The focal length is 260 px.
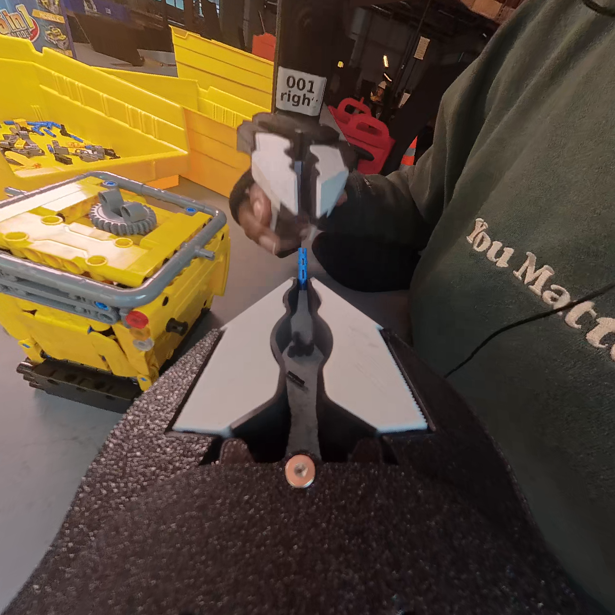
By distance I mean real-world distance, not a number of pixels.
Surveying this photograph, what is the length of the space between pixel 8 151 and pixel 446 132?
525 millimetres

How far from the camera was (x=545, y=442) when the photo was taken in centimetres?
15.1

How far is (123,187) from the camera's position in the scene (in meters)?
0.161

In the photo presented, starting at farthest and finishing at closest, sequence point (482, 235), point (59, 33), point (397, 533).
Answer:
point (59, 33) → point (482, 235) → point (397, 533)

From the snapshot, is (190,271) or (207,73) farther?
(207,73)

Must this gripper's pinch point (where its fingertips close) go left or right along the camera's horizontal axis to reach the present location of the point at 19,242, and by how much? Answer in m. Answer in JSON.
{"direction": "left", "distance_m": 0.116}

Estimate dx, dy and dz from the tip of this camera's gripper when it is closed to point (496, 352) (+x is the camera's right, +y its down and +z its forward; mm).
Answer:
(137, 47, 35)

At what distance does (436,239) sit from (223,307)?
8.85 inches

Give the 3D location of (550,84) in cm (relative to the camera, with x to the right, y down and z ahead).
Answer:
(16.9, -15.5, 17.9)

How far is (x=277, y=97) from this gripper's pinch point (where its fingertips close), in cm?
17.9

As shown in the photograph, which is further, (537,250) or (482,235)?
(482,235)

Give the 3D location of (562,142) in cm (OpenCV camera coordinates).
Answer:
(16.1, -10.4, 16.3)

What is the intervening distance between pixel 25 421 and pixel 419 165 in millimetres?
447

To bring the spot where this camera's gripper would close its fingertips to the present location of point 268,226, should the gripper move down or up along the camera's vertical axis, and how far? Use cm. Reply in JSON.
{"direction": "up", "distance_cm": 4.6}

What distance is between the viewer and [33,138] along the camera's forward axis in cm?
37.4

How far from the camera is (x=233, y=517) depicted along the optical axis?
4.6cm

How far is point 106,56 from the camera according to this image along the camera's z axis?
0.665 metres

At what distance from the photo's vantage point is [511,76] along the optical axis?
0.682ft

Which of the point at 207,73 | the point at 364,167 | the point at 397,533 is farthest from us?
the point at 364,167

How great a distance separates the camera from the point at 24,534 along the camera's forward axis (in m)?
0.117

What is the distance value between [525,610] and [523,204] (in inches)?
8.61

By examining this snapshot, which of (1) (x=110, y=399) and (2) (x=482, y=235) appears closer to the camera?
(1) (x=110, y=399)

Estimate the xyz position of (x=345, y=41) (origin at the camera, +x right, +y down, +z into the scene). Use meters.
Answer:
(0.583, -4.113, 3.994)

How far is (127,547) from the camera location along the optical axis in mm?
42

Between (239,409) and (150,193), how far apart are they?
0.158 meters

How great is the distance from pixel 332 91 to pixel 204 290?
4.891 m

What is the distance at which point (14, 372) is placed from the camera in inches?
6.39
